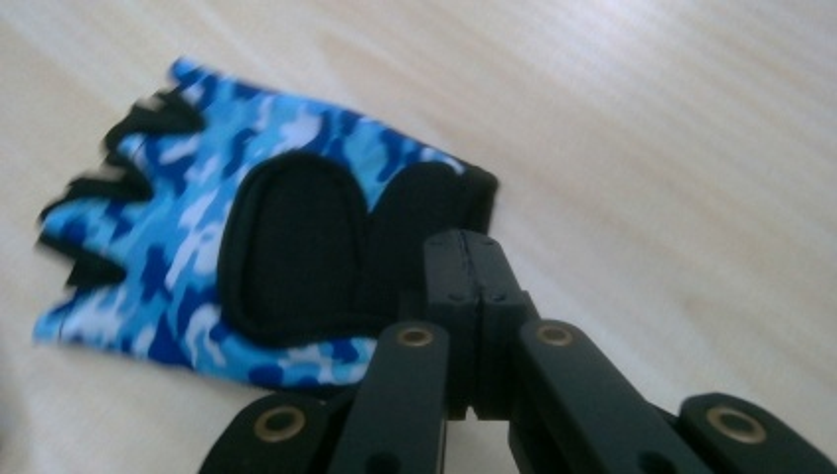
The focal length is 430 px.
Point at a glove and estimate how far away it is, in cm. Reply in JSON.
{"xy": [241, 245], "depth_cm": 11.1}
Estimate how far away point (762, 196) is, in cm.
14.7
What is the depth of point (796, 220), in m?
0.144
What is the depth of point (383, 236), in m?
0.118
